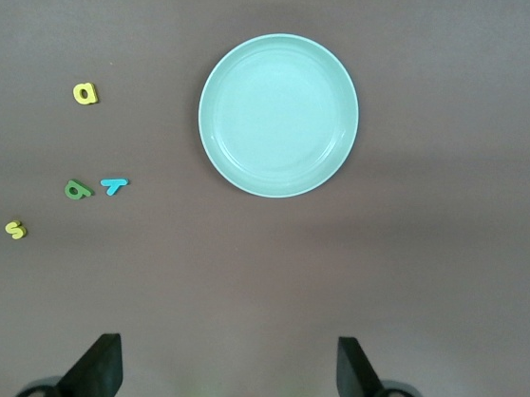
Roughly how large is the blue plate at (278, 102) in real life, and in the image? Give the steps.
Actual size ≈ 19.8 cm
Edge pixels: (278, 34), (278, 197)
Size in pixels = 197 - 34 = 163 px
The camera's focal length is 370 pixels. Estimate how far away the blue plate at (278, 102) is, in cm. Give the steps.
Depth = focal length × actual size / size in pixels = 370 × 19.8 / 163 = 44.9 cm
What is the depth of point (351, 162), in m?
0.50
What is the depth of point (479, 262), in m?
0.56
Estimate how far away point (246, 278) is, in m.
0.56
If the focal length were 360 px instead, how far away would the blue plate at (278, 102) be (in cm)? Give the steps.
Depth = focal length × actual size / size in pixels = 360 × 19.8 / 163 = 43.7 cm
